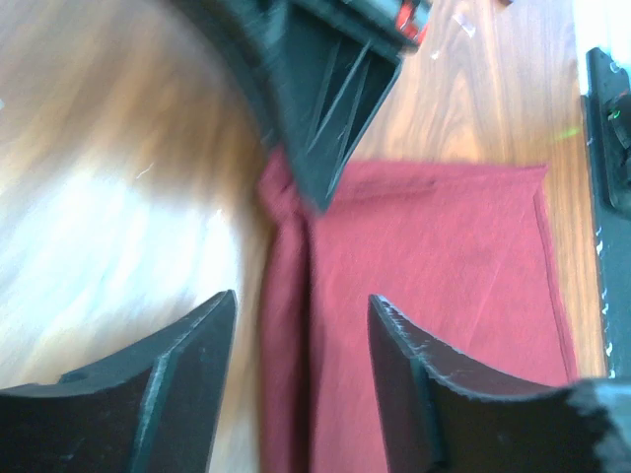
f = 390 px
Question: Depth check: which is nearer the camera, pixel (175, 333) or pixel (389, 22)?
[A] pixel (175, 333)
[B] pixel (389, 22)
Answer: [A]

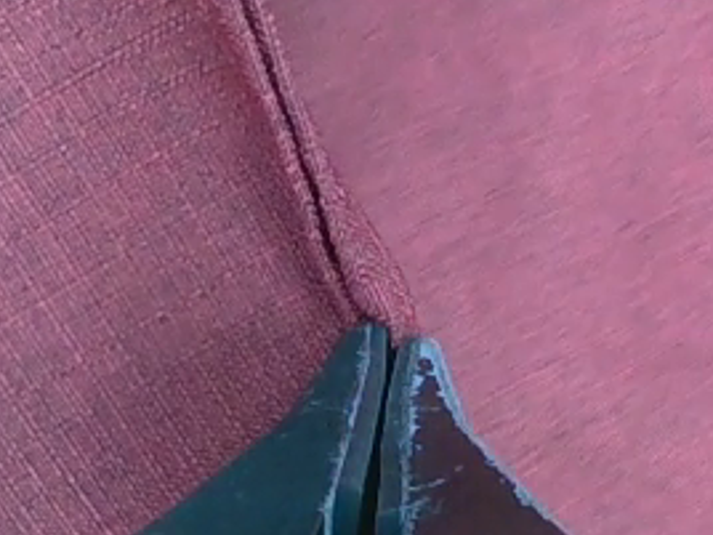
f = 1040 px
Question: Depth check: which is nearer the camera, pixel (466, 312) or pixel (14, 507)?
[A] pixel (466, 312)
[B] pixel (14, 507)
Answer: [B]

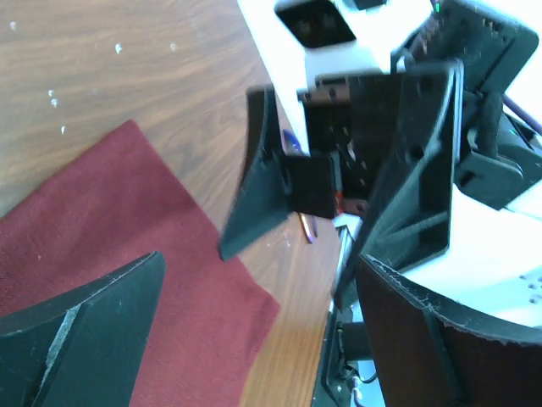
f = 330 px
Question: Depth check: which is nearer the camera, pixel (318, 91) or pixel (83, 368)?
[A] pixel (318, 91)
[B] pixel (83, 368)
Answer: [B]

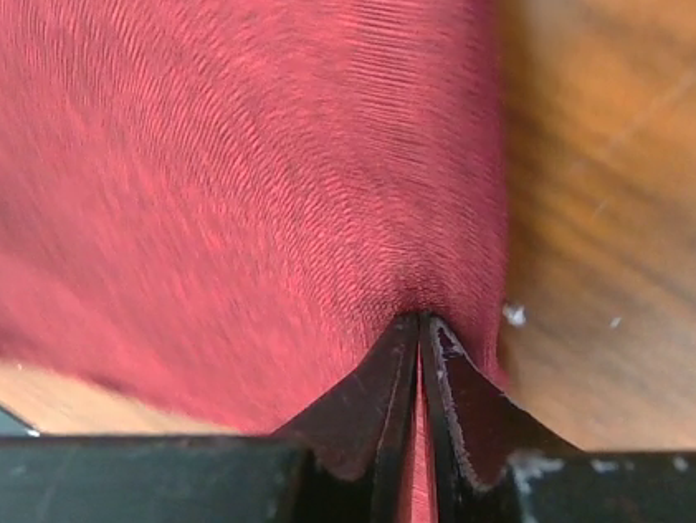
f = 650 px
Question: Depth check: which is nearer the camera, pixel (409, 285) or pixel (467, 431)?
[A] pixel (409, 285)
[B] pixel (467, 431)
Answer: [B]

